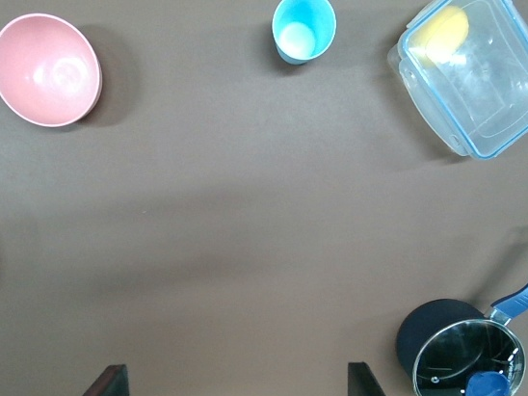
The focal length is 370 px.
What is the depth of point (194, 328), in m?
0.624
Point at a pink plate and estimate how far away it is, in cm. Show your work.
Pixel: (44, 65)
Edge pixels: (9, 106), (81, 34)
Apparent span = √((81 - 9)² + (106 - 34)²) = 102 px
Actual span ≈ 13.8 cm
Depth = focal length · actual span / apparent span = 370 · 13.8 / 102 = 50.1 cm
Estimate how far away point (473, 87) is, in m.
0.508
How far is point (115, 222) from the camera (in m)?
0.579
